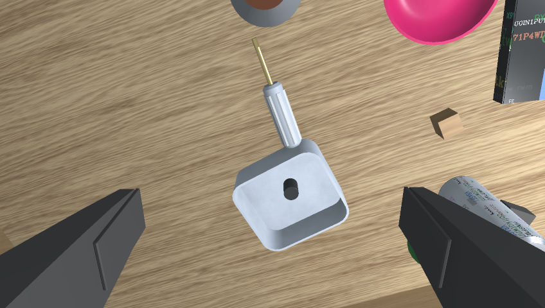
(1) Looking from the camera, how much further away is the tray at (284, 214) than the point at (241, 184) in m? Tell me briefly.
Solution: Roughly 0.063 m farther from the camera.
(2) please estimate depth for the block at (446, 123)
Give it in m. Tell me briefly.
Solution: Roughly 0.391 m from the viewpoint.
(3) So which is further, the point at (423, 9) or the point at (154, 227)? Tell me briefly.
Solution: The point at (154, 227) is further away.
(4) how far is it the tray at (284, 214) to the block at (446, 123)
Give it in m. Tell me briefly.
Solution: They're about 0.224 m apart.
(5) Find out if the cylinder at (290, 189) is farther than 0.57 m from the camera
True or false?
Solution: False
(6) Camera distance of the screwdriver at (279, 106) in m? Tell me briefly.
Solution: It's about 0.385 m away.
